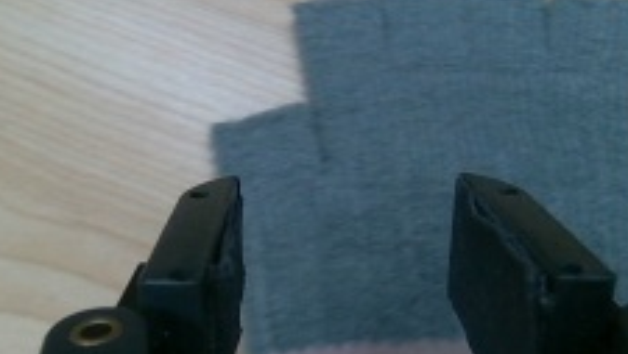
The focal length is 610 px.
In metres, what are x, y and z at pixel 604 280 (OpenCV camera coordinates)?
(0.033, 0.012, 0.069)

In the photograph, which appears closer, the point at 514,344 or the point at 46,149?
the point at 514,344

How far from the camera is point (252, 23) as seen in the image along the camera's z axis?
183 millimetres

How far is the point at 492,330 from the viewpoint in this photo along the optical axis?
0.085 metres

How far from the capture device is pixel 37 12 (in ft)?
0.618

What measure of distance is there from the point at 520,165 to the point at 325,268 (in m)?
0.059

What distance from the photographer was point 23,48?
0.184 metres

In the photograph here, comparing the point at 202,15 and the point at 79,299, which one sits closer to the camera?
the point at 79,299

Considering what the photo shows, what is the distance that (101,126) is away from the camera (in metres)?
0.173

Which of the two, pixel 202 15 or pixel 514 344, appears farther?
pixel 202 15

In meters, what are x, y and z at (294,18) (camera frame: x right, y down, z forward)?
(-0.006, -0.048, 0.183)

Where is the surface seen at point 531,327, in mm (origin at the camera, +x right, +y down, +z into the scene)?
(26, 18, 72)

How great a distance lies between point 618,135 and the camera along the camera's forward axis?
166 millimetres

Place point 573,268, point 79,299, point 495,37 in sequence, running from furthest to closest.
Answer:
point 495,37 → point 79,299 → point 573,268

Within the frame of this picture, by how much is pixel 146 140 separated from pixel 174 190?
0.058 feet

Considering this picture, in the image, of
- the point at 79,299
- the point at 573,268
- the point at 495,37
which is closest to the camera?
the point at 573,268

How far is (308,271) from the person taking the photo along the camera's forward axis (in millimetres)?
155

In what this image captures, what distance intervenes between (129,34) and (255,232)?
0.246 ft

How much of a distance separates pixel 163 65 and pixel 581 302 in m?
0.141

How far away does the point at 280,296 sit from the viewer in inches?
6.03

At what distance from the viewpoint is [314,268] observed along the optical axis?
6.11 inches

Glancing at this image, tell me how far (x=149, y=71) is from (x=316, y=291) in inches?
3.23

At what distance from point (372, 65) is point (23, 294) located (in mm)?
114
